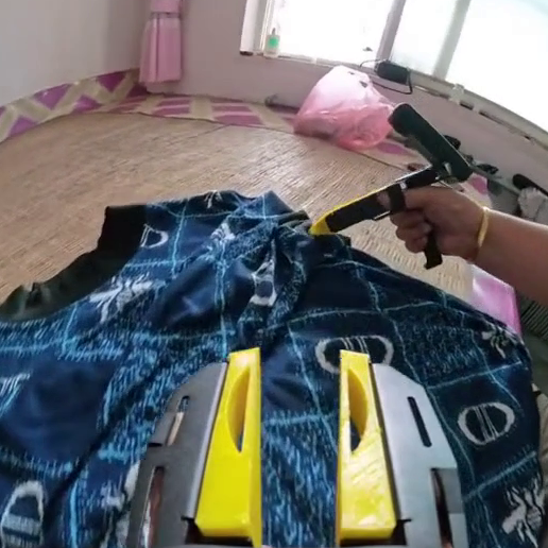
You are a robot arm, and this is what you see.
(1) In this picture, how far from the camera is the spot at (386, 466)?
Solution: around 6.1cm
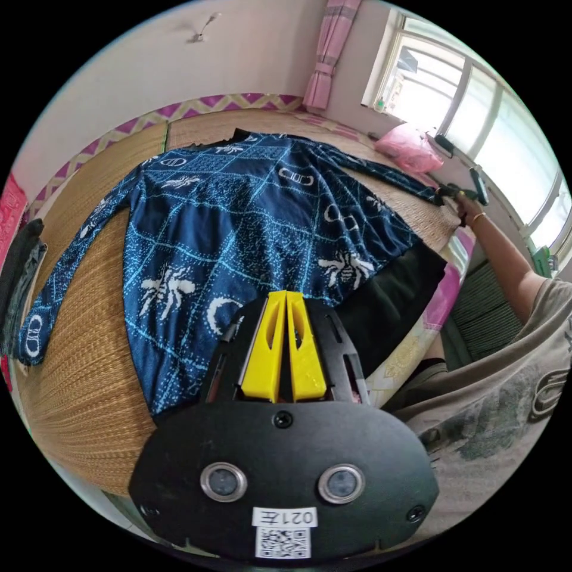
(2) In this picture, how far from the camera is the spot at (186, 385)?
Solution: around 11.8cm
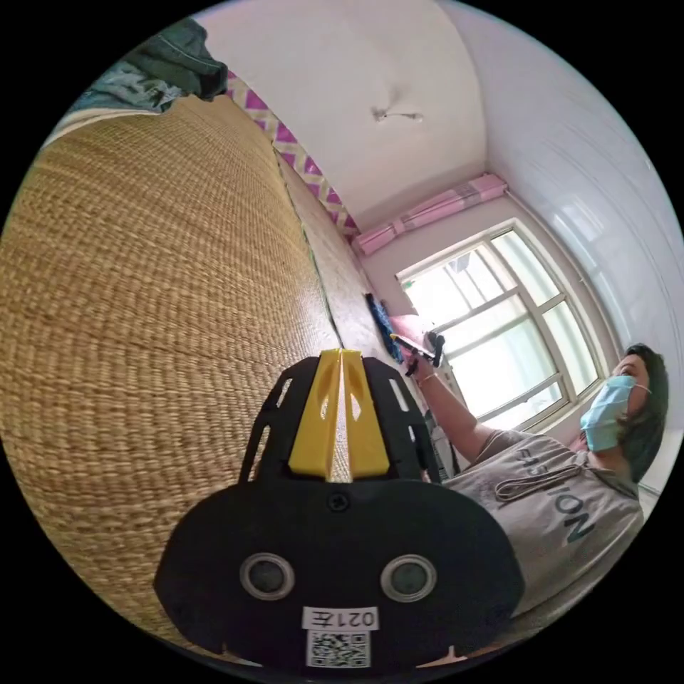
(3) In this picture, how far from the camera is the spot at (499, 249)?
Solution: around 171.7cm
